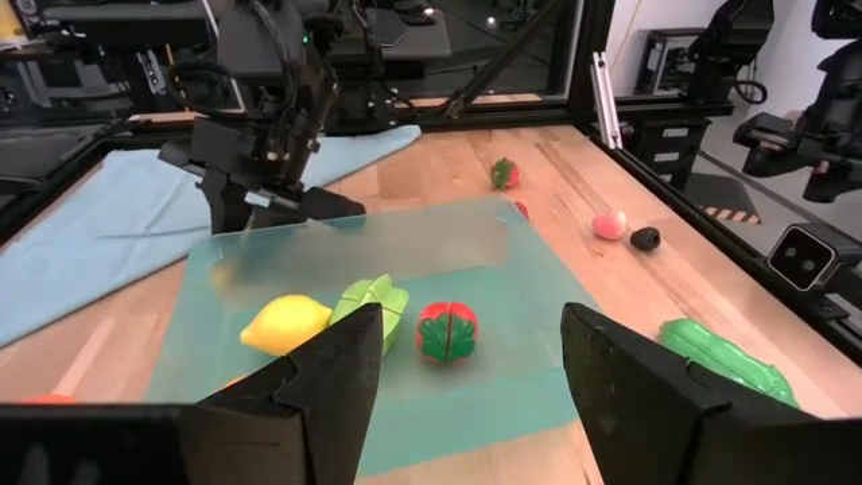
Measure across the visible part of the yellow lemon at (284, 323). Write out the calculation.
Real span: about 5.2 cm
Endpoints: (252, 345), (317, 302)
Apparent span = sqrt((317 - 252)^2 + (345 - 302)^2) = 78 px
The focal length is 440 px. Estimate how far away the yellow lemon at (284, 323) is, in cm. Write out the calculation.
Depth = focal length * real span / apparent span = 440 * 5.2 / 78 = 29.3 cm
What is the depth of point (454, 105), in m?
0.672
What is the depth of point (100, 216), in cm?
47.7
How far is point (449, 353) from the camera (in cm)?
30.2
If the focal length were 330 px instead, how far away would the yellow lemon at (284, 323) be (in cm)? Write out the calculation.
Depth = focal length * real span / apparent span = 330 * 5.2 / 78 = 22.0 cm
